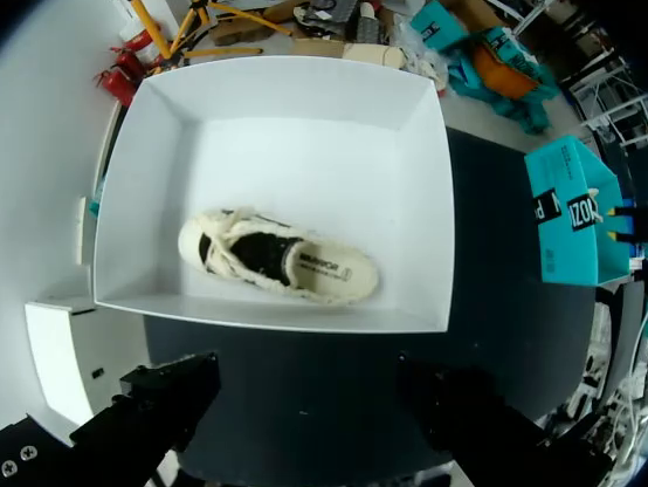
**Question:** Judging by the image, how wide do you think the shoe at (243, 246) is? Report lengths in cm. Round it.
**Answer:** 8cm

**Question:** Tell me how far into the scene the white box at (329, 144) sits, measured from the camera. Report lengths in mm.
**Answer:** 341mm

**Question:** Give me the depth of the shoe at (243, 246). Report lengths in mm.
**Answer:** 288mm

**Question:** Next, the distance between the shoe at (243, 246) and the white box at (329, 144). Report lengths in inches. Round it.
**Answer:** 8in

